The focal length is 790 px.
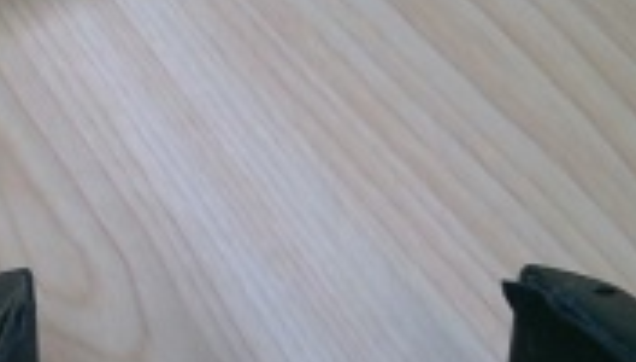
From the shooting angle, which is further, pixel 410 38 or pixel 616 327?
pixel 410 38

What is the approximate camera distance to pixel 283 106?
0.540ft

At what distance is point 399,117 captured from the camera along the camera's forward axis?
0.172 metres

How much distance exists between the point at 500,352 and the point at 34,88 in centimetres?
10.2

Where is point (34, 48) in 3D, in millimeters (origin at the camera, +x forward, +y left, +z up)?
(154, 57, 26)

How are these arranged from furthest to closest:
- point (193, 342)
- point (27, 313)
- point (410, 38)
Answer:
point (410, 38)
point (193, 342)
point (27, 313)

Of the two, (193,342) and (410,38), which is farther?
(410,38)

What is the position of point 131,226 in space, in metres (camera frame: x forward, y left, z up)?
(0.141, 0.034, -0.008)

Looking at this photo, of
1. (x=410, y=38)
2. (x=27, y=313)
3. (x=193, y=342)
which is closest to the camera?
(x=27, y=313)

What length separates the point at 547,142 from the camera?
0.590 feet

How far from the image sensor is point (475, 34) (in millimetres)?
191

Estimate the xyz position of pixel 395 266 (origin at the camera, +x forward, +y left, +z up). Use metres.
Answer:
(0.153, -0.014, -0.016)

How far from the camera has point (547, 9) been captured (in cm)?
20.2

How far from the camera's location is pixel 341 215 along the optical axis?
15.5cm

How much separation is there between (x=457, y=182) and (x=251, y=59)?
0.050 m

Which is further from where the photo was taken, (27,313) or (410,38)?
(410,38)

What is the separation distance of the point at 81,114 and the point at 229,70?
0.033 metres

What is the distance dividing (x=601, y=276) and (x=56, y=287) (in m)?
0.107

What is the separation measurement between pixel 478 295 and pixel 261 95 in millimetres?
59

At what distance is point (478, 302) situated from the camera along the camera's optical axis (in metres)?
0.154

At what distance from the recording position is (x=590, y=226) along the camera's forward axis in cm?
17.2

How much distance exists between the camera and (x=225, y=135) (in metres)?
0.157
